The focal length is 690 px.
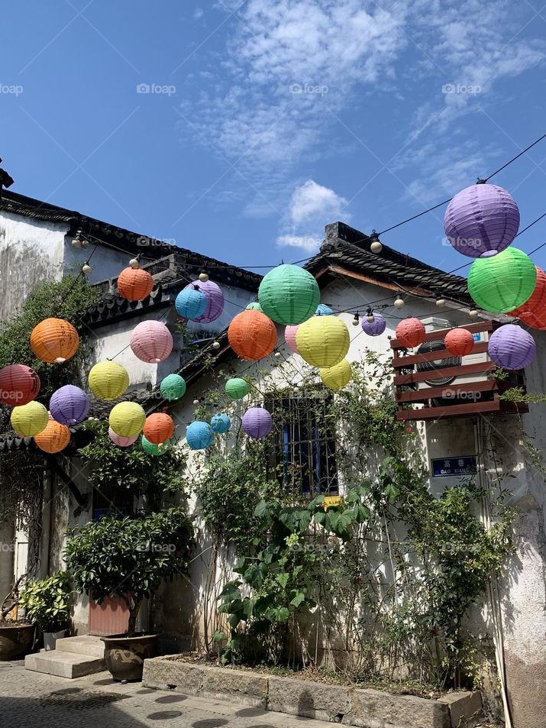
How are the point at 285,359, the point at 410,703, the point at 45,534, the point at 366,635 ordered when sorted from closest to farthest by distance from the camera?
the point at 410,703 → the point at 366,635 → the point at 285,359 → the point at 45,534

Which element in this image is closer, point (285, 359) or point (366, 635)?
point (366, 635)

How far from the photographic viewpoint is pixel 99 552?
8.59 m

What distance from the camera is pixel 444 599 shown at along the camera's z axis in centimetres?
629

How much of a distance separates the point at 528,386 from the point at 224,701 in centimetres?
451

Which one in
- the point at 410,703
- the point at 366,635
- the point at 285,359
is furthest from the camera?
the point at 285,359

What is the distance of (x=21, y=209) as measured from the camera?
13.0 m

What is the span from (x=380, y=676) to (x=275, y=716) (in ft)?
3.57

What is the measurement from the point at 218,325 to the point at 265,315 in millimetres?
6363

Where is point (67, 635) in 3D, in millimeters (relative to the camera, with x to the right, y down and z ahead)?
(-3001, 3964, 10343)

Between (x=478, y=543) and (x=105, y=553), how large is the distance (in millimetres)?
4575

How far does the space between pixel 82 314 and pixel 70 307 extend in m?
0.25

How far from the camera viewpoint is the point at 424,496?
22.0ft

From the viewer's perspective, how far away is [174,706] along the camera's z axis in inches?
289

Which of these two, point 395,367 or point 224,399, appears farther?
point 224,399

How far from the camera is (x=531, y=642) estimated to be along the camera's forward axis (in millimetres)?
6047

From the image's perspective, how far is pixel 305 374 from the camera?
27.2 ft

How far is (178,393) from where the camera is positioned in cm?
845

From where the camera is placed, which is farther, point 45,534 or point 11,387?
point 45,534

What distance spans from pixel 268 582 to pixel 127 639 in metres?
2.23

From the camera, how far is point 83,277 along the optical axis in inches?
461

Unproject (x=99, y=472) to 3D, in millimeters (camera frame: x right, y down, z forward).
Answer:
(-2283, 1429, 9269)

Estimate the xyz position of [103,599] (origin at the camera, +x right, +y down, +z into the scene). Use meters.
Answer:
(-2.15, 2.98, 8.94)
